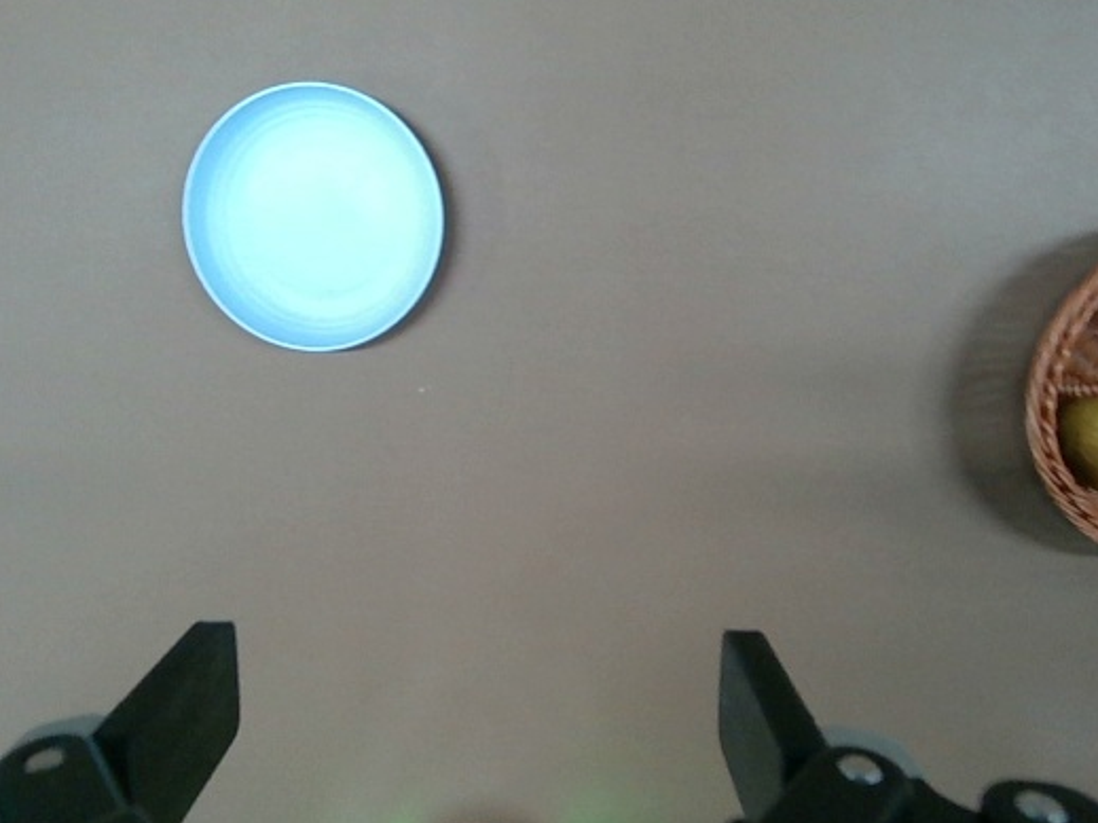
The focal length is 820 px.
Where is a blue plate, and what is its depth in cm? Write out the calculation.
Position in the image: (309, 204)
Opposite edges: (218, 122), (406, 310)
Size in pixels = √((406 - 218)² + (310 - 122)²) = 266 px
True size ≈ 19.8 cm
Depth = focal length · true size / size in pixels = 820 · 19.8 / 266 = 61.0 cm
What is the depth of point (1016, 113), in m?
0.59
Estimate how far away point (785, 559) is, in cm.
64.9
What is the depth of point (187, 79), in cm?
62.5
